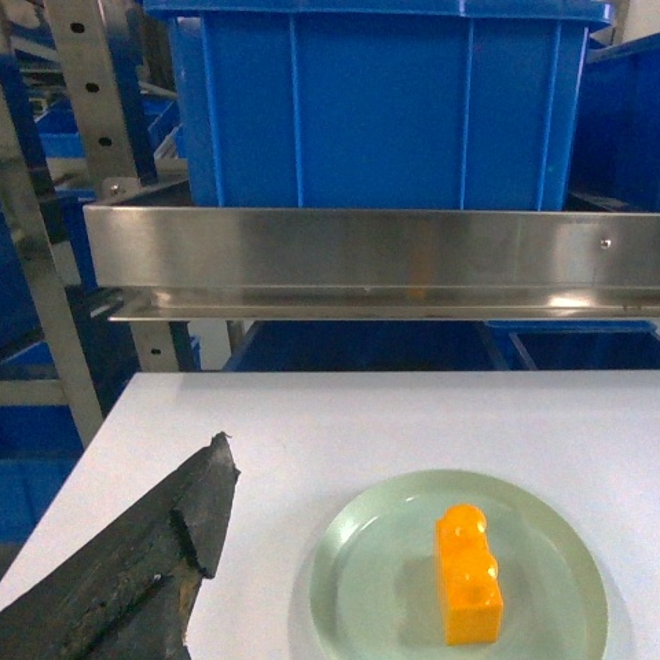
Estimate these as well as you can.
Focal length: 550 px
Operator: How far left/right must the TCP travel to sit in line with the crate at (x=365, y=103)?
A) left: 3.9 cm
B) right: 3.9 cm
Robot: A) left: 3.9 cm
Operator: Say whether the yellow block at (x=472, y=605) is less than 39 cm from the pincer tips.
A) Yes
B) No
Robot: A) Yes
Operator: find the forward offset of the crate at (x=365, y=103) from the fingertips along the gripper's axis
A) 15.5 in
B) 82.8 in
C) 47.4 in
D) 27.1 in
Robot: A) 15.5 in
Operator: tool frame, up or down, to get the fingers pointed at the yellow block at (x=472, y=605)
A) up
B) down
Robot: B) down
